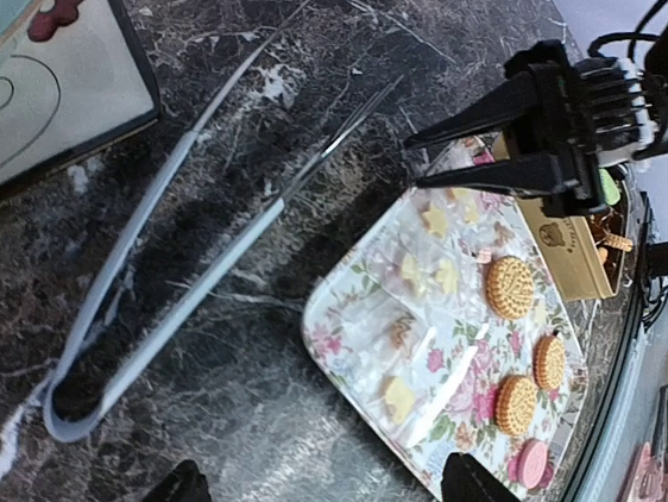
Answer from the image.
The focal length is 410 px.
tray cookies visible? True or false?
true

